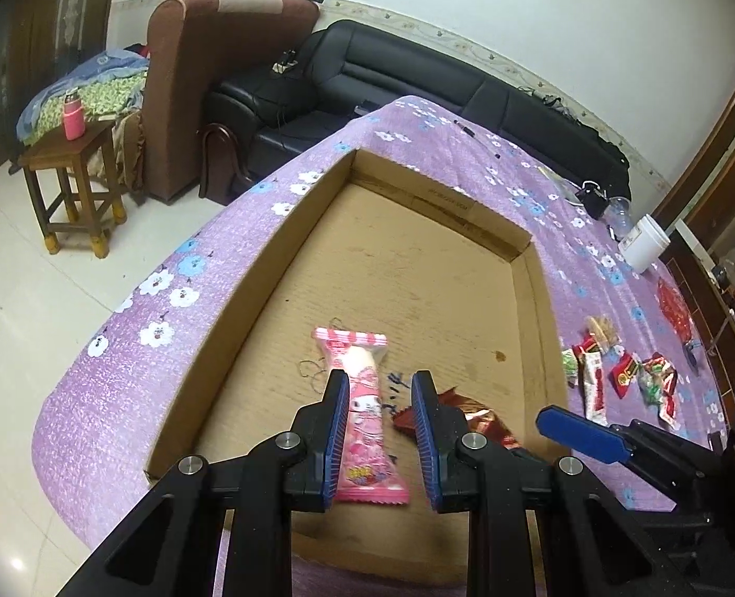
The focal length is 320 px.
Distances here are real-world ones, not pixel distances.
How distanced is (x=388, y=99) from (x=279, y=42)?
0.601 meters

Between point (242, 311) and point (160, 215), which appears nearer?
point (242, 311)

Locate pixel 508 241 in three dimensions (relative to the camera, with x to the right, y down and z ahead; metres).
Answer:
(0.144, -0.059, 0.306)

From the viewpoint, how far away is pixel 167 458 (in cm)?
9.9

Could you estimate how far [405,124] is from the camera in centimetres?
47.2

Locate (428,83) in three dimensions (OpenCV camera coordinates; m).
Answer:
(0.273, -1.002, 1.240)

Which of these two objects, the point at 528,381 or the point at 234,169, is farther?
the point at 234,169

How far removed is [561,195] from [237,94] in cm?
112.5

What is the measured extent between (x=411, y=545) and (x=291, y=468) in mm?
107

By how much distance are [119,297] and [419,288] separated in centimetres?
114.6

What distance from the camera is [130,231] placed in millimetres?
1077

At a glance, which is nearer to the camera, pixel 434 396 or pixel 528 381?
pixel 434 396

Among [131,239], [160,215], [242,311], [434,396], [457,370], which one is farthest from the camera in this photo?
[160,215]

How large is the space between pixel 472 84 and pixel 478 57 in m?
0.265

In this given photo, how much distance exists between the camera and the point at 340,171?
26.4cm

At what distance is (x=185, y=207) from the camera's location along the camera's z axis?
1.248m

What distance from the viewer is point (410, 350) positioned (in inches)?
7.87

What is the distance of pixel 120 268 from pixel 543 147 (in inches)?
76.21

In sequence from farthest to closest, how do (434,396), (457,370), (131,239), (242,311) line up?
(131,239) → (457,370) → (242,311) → (434,396)

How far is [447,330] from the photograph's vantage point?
0.223 m

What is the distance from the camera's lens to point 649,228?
1.460 ft

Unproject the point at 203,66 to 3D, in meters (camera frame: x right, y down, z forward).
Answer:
(-0.615, -0.857, 0.848)

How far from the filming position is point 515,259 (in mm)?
313
